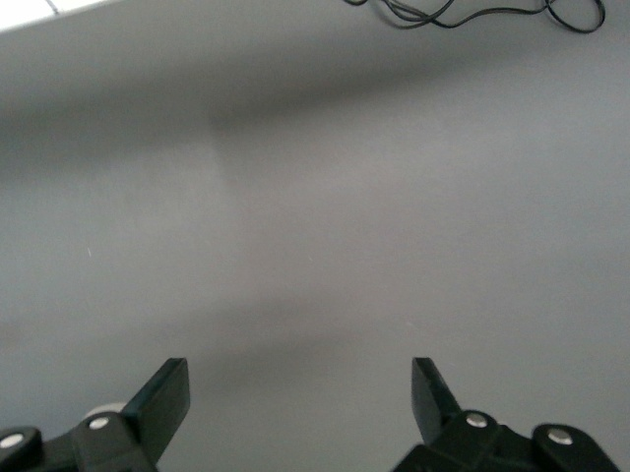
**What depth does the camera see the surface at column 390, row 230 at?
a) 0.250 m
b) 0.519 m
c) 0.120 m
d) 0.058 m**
b

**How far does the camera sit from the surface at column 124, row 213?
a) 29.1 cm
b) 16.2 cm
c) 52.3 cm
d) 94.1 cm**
c

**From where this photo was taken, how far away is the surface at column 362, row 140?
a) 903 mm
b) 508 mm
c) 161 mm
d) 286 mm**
b

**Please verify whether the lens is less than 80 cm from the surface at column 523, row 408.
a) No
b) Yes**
b

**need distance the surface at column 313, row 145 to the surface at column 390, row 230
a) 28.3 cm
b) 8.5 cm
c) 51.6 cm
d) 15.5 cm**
d

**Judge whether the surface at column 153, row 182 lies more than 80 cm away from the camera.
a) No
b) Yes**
a

